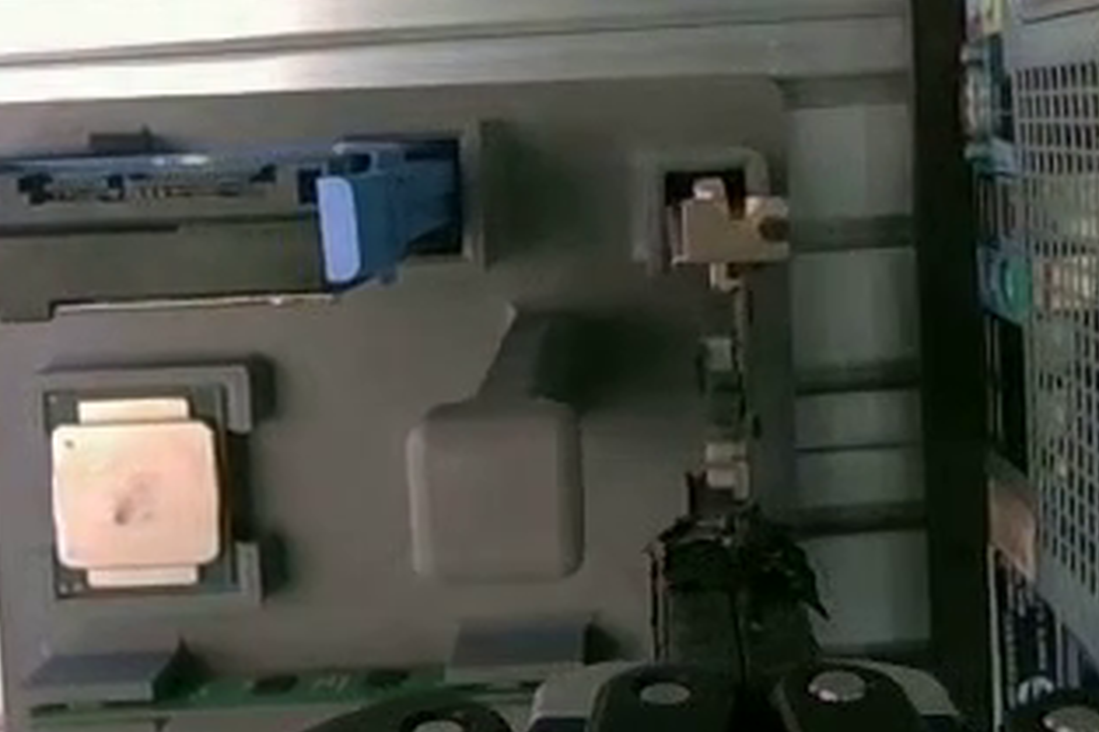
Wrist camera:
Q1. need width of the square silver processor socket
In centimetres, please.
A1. The square silver processor socket: about 4.3 cm.

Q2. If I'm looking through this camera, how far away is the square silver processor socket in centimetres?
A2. Approximately 35.3 cm.

